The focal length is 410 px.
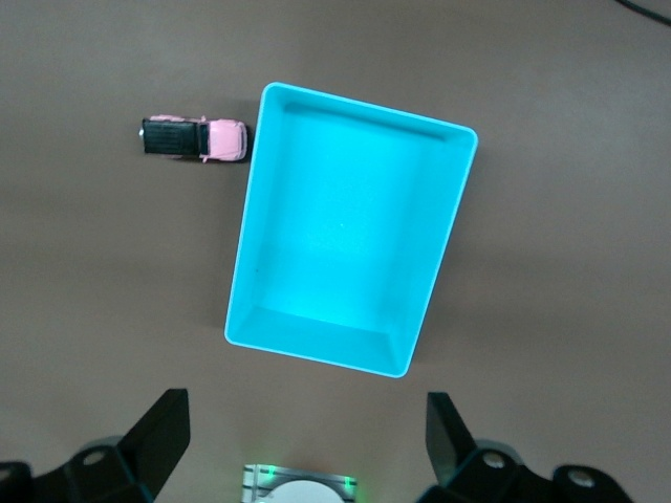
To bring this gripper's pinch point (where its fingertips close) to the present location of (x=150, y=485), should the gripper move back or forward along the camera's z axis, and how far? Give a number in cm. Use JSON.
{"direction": "back", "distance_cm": 4.5}

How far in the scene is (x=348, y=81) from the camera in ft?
1.663

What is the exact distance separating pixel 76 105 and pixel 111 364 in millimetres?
378

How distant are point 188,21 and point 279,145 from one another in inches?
7.21

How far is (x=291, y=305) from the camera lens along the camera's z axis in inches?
23.04

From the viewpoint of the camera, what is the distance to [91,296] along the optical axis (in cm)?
59.3

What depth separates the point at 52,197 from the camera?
0.555 meters

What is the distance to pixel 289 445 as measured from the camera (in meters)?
0.655

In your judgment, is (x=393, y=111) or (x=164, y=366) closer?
(x=393, y=111)

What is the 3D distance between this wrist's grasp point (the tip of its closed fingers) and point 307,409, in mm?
508

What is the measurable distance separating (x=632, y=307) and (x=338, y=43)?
1.781 ft

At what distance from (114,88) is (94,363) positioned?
40.7cm

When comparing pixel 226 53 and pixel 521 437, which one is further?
pixel 521 437

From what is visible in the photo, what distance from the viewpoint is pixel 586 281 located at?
564 mm

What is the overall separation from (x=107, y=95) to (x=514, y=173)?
0.538m

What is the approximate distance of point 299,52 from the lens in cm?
49.9

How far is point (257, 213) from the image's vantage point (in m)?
0.505

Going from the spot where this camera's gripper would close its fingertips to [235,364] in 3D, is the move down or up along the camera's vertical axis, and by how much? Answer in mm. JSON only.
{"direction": "down", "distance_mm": 110}

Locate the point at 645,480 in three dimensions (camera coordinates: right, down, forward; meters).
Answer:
(0.495, 0.367, 0.650)

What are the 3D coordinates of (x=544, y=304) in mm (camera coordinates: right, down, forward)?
(294, 73, 575)

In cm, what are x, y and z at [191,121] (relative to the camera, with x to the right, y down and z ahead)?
(-18.3, -16.5, 50.3)

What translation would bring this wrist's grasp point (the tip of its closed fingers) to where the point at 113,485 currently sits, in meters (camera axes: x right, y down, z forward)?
(-0.042, -0.005, -0.069)

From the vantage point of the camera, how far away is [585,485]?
93 mm

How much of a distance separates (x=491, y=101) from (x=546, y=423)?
0.491 metres

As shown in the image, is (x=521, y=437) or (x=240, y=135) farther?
(x=521, y=437)
